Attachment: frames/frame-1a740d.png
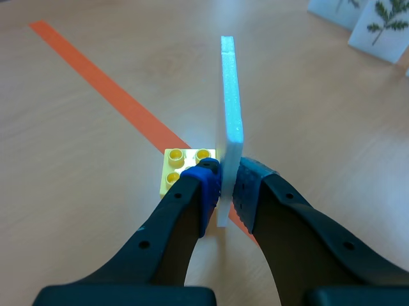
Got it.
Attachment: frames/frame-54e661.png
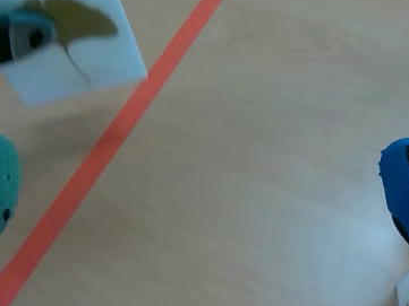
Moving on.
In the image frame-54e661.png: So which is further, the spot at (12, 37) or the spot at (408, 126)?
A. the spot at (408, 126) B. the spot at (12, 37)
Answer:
A
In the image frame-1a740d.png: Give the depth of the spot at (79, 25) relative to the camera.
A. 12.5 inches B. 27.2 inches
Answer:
A
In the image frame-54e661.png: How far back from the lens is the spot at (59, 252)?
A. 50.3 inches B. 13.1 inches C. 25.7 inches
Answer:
B
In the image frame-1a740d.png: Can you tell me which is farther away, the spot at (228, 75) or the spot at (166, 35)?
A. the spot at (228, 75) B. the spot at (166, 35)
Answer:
B
